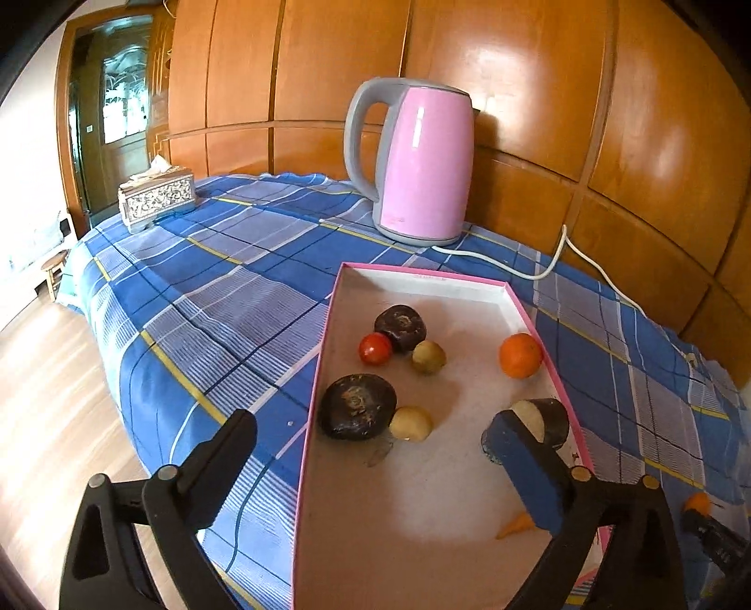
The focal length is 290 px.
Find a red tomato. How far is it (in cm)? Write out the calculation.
Position in the image: (375, 348)
Edge pixels: (358, 353), (391, 345)
Size in the image = √((391 - 358)² + (353 - 345)²) = 34 px
Actual size ≈ 2.6 cm
Depth = focal length · actual size / size in the image = 290 · 2.6 / 34 = 22.2 cm
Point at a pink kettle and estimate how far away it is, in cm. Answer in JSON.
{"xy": [420, 162], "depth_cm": 33.5}
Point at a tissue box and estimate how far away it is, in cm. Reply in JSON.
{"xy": [156, 197], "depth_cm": 41.3}
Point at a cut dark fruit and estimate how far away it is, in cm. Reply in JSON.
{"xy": [540, 415], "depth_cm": 13.5}
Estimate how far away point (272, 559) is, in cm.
12.9
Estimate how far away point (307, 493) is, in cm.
14.2
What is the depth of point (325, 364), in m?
0.21
